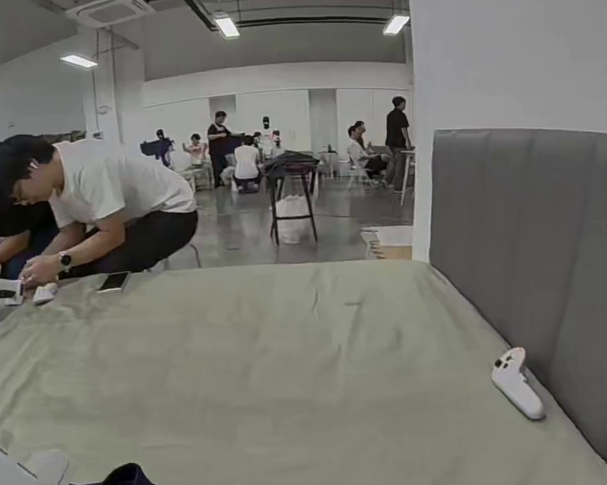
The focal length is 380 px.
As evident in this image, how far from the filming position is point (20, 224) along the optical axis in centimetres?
132.3

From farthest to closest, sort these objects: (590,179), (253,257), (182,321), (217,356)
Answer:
(253,257) → (182,321) → (217,356) → (590,179)

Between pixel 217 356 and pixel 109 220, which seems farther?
pixel 109 220

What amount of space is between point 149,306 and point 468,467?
0.751 meters

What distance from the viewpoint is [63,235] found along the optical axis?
1.262 meters

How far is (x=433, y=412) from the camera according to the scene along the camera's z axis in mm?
463

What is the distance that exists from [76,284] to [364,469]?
1.053 m

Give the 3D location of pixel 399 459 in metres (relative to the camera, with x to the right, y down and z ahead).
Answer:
(0.115, 0.244, 0.384)

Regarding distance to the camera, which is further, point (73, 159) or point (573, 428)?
point (73, 159)

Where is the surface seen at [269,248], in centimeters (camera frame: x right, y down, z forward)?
(-29.4, 4.9, 330.7)

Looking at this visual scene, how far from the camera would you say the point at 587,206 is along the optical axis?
42.7 centimetres

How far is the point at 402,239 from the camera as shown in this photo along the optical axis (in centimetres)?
334.3

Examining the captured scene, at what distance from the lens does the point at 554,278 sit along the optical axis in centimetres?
49.9

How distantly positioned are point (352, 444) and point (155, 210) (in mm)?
1180

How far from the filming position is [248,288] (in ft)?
3.060

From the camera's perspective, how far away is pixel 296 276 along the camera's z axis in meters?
1.017

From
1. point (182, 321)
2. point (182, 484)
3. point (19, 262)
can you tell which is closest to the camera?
point (182, 484)

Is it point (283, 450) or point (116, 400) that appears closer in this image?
point (283, 450)

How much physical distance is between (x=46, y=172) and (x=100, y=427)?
3.192 ft

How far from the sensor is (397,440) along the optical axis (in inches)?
16.32

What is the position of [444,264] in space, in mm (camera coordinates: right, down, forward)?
(373, 47, 976)

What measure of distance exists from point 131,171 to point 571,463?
138.9 centimetres

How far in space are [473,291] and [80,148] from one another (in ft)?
4.042
